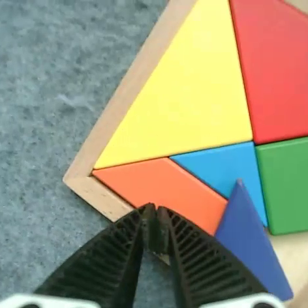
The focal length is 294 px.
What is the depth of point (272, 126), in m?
0.112
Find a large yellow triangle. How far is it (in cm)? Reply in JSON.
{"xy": [188, 97], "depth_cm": 11.8}
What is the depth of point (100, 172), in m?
0.127
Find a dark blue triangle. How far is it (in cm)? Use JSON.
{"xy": [247, 235], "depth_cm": 10.8}
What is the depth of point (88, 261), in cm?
8.9
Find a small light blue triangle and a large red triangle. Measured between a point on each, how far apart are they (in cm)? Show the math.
Small light blue triangle: pixel (224, 166), depth ≈ 11.6 cm
Large red triangle: pixel (299, 64), depth ≈ 10.9 cm
Gap across the image ≈ 4.6 cm
Depth gap = 11.6 − 10.9 = 0.7 cm
Distance = √(gap across the image² + depth gap²) = √(4.6² + 0.7²) = 4.7 cm
